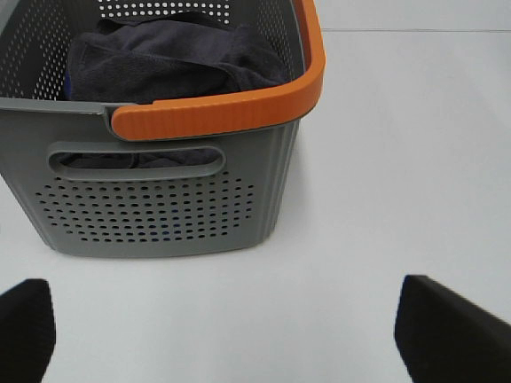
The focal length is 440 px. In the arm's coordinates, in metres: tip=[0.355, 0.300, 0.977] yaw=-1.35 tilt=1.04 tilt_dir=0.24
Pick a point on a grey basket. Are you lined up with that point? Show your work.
Grey basket: pixel (157, 214)
Where the gripper would land if lowered vertically: below the image
Error right in the image ≈ -0.055 m
Error up in the image ≈ 0.156 m
Image right, in the arm's axes = (cos(yaw), sin(yaw)) = (cos(-1.35), sin(-1.35)) = (0.219, -0.976)
Image up, in the arm's axes = (-sin(yaw), cos(yaw)) = (0.976, 0.219)
Move = error right * image right + error up * image up = -0.055 * (0.219, -0.976) + 0.156 * (0.976, 0.219) = (0.140, 0.088) m
Target = tip + move = (0.355, 0.300) + (0.140, 0.088) = (0.495, 0.388) m
Length of the move = sqrt(0.140^2 + 0.088^2) = 0.165 m
Lined up (within 0.02 m)? 0.165 >= 0.02, so no
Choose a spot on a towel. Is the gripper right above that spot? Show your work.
Towel: pixel (166, 62)
Where the gripper would land if lowered vertically: below the image
Error right in the image ≈ -0.054 m
Error up in the image ≈ 0.291 m
Image right, in the arm's axes = (cos(yaw), sin(yaw)) = (cos(-1.35), sin(-1.35)) = (0.219, -0.976)
Image up, in the arm's axes = (-sin(yaw), cos(yaw)) = (0.976, 0.219)
Move = error right * image right + error up * image up = -0.054 * (0.219, -0.976) + 0.291 * (0.976, 0.219) = (0.272, 0.116) m
Target = tip + move = (0.355, 0.300) + (0.272, 0.116) = (0.627, 0.416) m
Length of the move = sqrt(0.272^2 + 0.116^2) = 0.296 m
Lined up (within 0.02 m)? 0.296 >= 0.02, so no
